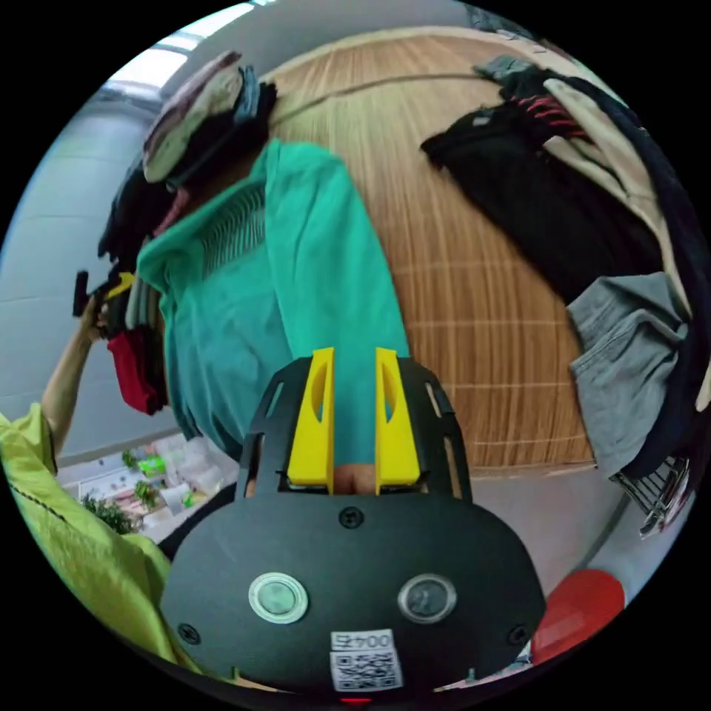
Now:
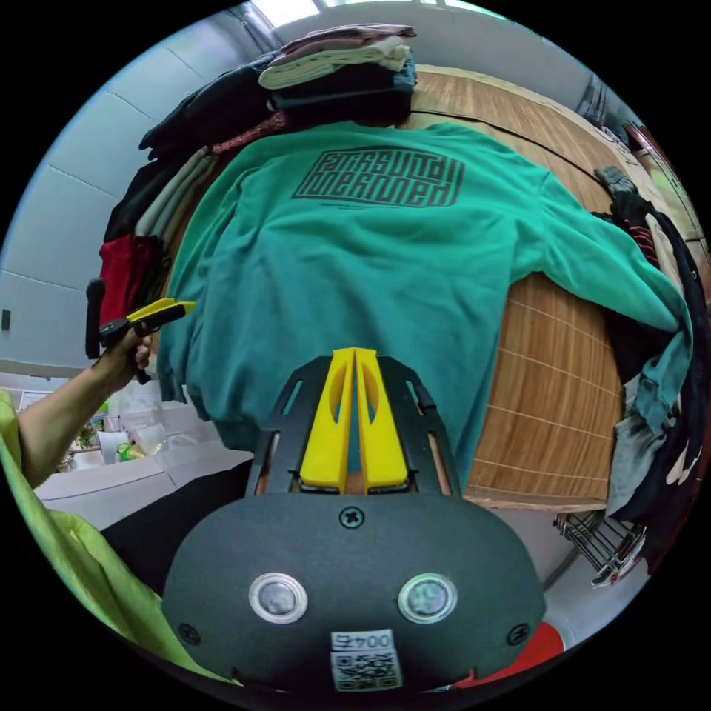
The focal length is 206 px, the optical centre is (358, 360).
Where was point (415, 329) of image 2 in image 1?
[284, 342]
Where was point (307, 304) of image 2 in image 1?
[229, 347]
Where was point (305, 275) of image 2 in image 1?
[223, 326]
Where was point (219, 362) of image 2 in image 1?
[202, 402]
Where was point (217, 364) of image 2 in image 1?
[201, 404]
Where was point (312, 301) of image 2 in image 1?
[231, 343]
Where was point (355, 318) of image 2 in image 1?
[253, 347]
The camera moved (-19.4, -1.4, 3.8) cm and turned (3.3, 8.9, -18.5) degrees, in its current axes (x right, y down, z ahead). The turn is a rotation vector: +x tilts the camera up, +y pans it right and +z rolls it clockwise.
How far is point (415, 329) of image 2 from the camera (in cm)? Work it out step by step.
Same point in image 1: (284, 342)
Lens distortion: small
Without the rotation = (284, 342) rotated by (-3.3, -8.9, 18.5) degrees = (255, 324)
Disparity in x = 255 - 415 = -160 px
Pixels from centre = 255 - 358 = -103 px
Depth = (focal length * move right - pixels from centre * move ahead) / disparity = (206 * (-19.4) - (-103) * 3.8) / (-160) = (-3996.4 - (-391.4)) / (-160) = -3605 / (-160) = 22.5 cm
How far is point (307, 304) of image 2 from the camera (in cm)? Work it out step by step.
Same point in image 1: (229, 347)
Lens distortion: too large to triangulate
Estimated depth ~ 25.1 cm
